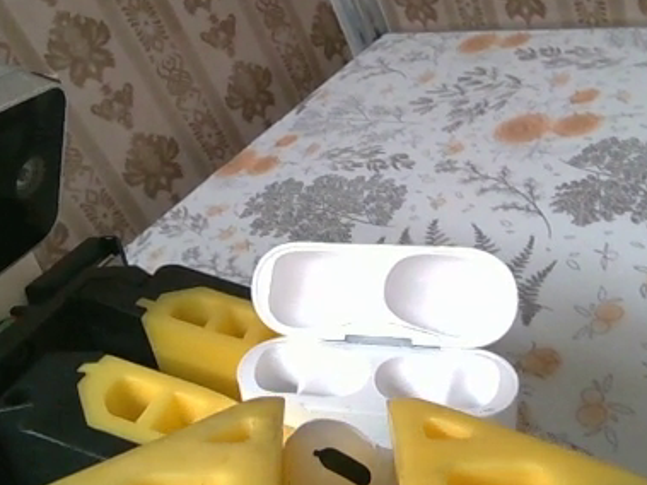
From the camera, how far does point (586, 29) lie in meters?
0.579

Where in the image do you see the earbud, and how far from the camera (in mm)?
(328, 473), 87 mm

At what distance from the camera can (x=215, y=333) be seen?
0.542ft

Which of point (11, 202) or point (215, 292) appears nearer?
point (11, 202)

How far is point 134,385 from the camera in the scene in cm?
14.7

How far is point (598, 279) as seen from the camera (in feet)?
1.185

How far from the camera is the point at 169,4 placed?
66.2cm

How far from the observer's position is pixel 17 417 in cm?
14.0

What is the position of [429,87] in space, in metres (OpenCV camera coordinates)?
(0.099, -0.145, 0.612)

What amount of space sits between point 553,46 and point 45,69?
462 millimetres

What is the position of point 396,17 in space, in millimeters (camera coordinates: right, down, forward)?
(91, -279, 805)

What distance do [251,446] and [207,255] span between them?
1.543 feet

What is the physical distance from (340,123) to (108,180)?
239 mm

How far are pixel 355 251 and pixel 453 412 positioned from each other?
7.2cm

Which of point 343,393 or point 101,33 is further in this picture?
point 101,33

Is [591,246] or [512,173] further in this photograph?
[512,173]

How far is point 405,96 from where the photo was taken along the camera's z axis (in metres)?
0.619

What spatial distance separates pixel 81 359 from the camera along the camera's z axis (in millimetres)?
153
